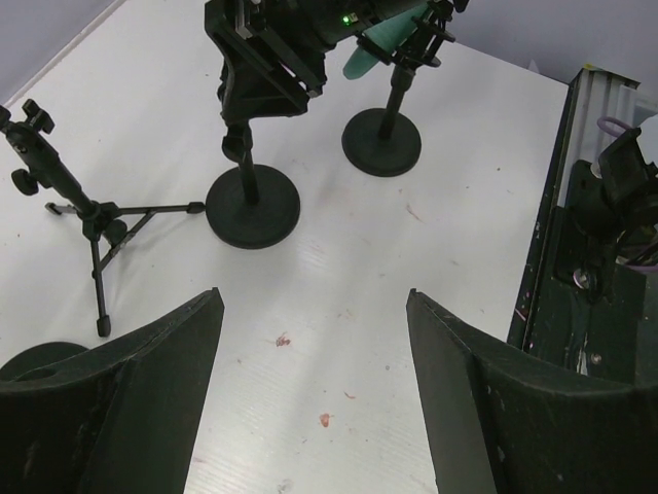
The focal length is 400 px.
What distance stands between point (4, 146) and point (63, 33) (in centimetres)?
20.3

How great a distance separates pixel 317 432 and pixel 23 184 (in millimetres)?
344

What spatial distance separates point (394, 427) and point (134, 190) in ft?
1.360

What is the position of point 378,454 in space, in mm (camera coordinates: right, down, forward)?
(47, 204, 404)

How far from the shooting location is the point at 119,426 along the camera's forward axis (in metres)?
0.079

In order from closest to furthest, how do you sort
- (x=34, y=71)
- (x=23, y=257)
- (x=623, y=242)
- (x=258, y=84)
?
1. (x=258, y=84)
2. (x=23, y=257)
3. (x=623, y=242)
4. (x=34, y=71)

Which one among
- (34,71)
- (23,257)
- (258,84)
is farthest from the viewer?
(34,71)

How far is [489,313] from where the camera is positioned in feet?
1.565

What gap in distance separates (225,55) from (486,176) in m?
0.417

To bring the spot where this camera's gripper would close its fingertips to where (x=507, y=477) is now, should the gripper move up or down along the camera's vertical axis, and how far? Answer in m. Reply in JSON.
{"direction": "down", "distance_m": 0.021}

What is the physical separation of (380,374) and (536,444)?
0.392 m

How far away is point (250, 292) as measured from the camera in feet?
1.512

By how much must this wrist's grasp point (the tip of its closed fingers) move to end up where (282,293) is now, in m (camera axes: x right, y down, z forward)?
(-0.051, 0.029, 0.315)

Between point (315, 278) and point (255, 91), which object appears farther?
point (315, 278)

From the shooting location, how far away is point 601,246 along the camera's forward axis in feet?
1.688

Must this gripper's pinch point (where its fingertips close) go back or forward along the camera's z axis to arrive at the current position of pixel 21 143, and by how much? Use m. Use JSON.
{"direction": "forward", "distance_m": 0.139}

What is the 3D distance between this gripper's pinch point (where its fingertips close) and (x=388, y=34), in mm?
283

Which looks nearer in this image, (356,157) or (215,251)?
(215,251)

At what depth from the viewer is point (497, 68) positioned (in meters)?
0.652

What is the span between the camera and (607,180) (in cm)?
45.5

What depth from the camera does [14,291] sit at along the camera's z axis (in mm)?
437

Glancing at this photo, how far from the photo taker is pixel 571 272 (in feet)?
1.647

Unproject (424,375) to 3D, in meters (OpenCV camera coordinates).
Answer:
(0.029, 0.039, 0.126)

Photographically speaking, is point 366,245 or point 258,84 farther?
point 366,245

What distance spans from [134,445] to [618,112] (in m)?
0.788

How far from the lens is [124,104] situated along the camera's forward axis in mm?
556

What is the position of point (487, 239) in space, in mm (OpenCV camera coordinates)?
(202, -16, 519)
